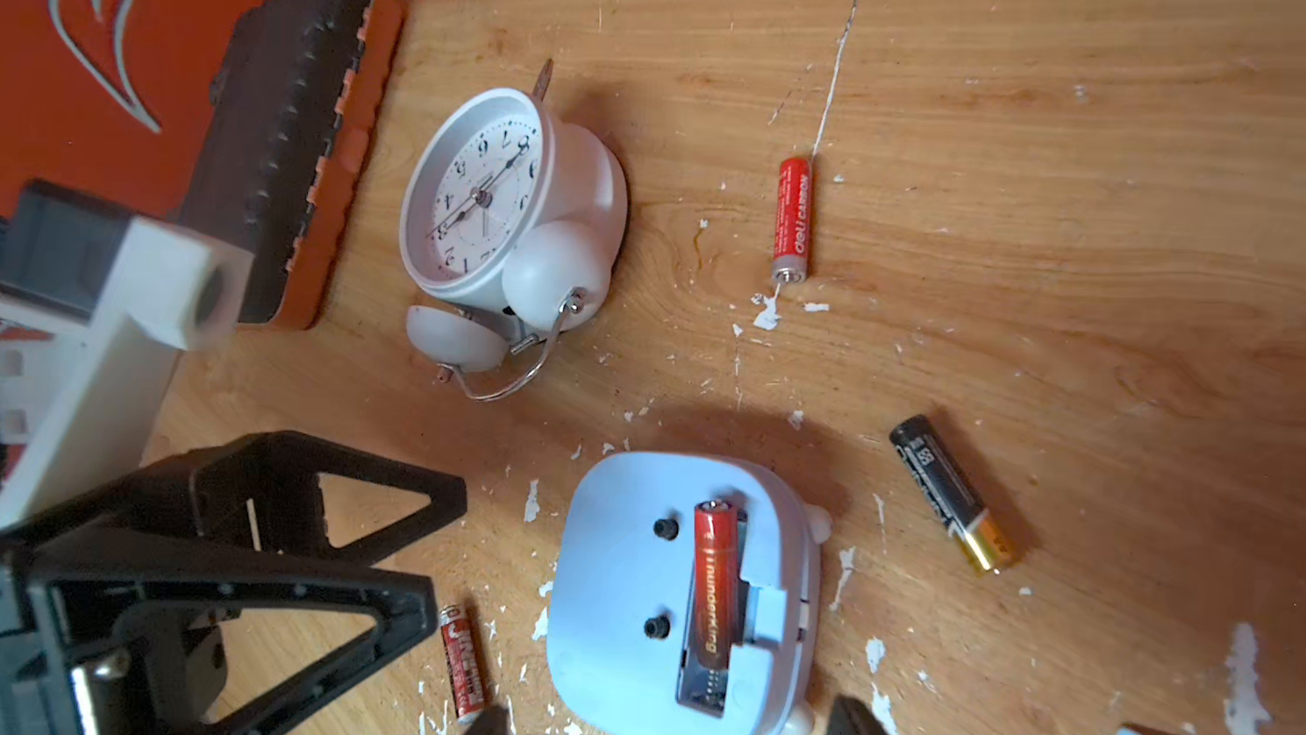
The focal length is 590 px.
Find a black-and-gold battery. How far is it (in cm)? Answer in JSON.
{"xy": [917, 442], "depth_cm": 18.9}
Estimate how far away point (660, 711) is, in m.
0.184
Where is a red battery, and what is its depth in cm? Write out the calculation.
Location: (795, 172)
Opposite edges: (788, 283), (798, 158)
Apparent size = √((798 - 788)² + (283 - 158)²) = 125 px
True size ≈ 4.9 cm
Distance = focal length · true size / apparent size = 590 · 4.9 / 125 = 23.1 cm
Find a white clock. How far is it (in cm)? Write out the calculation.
Location: (514, 208)
Opposite edges: (430, 358), (577, 126)
Apparent size = √((577 - 430)² + (358 - 126)²) = 275 px
True size ≈ 12.4 cm
Distance = focal length · true size / apparent size = 590 · 12.4 / 275 = 26.6 cm
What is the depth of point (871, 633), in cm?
19.6
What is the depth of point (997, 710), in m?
0.174
